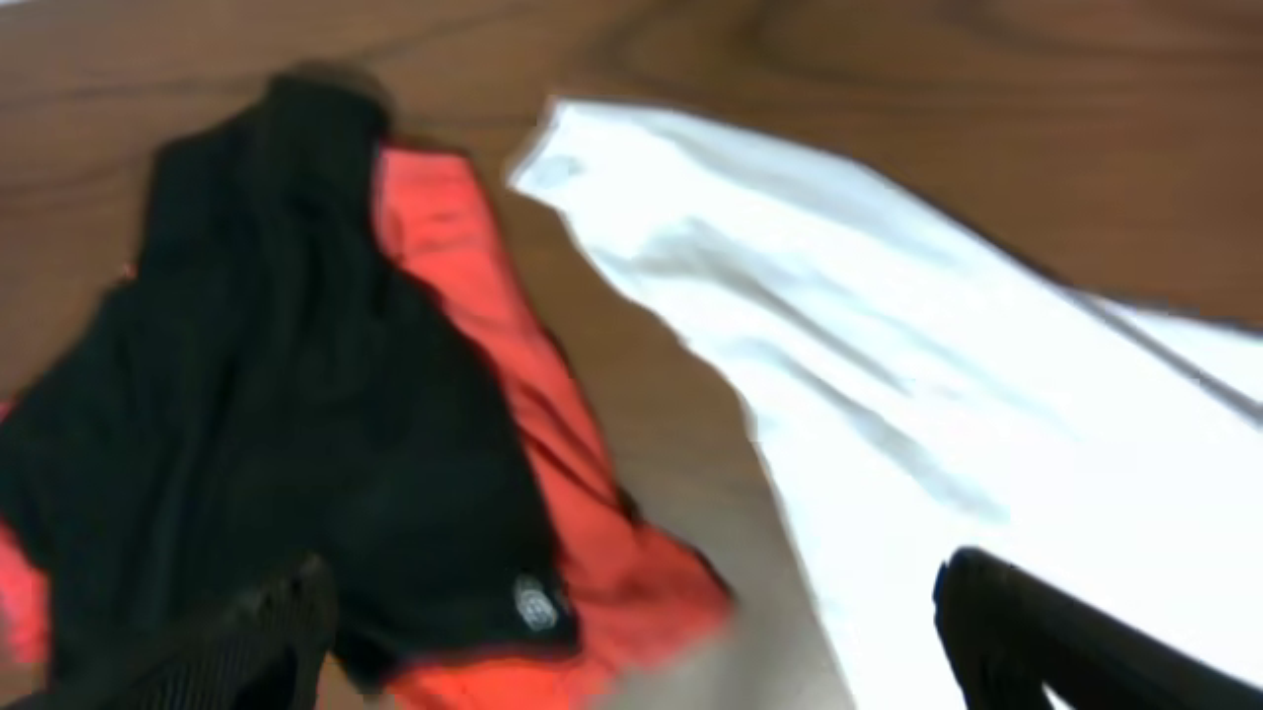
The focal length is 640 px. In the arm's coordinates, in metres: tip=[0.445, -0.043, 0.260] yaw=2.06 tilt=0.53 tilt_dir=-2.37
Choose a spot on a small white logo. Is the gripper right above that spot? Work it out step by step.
Small white logo: pixel (537, 610)
Going straight down, the gripper lands at: (711, 440)
Gap right in the picture ≈ -0.095 m
Gap up in the picture ≈ -0.095 m
Picture right, in the arm's axes = (cos(yaw), sin(yaw)) = (cos(2.06), sin(2.06)) = (-0.470, 0.883)
Picture up, in the arm's axes = (-sin(yaw), cos(yaw)) = (-0.883, -0.470)
Move = gap right × picture right + gap up × picture up = -0.095 × (-0.470, 0.883) + (-0.095) × (-0.883, -0.470) = (0.129, -0.039) m
Target = tip + move = (0.445, -0.043) + (0.129, -0.039) = (0.574, -0.082) m
Length of the move = √(0.129² + (-0.039)²) = 0.135 m
Lined up (within 0.02 m)? 0.135 ≥ 0.02, so no
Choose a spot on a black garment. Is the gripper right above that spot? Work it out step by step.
Black garment: pixel (265, 423)
Going straight down, the gripper lands at: (711, 440)
Gap right in the picture ≈ -0.274 m
Gap up in the picture ≈ 0.005 m
Picture right, in the arm's axes = (cos(yaw), sin(yaw)) = (cos(2.06), sin(2.06)) = (-0.470, 0.883)
Picture up, in the arm's axes = (-sin(yaw), cos(yaw)) = (-0.883, -0.470)
Move = gap right × picture right + gap up × picture up = -0.274 × (-0.470, 0.883) + 0.005 × (-0.883, -0.470) = (0.124, -0.244) m
Target = tip + move = (0.445, -0.043) + (0.124, -0.244) = (0.569, -0.287) m
Length of the move = √(0.124² + (-0.244)²) = 0.274 m
Lined up (within 0.02 m)? 0.274 ≥ 0.02, so no
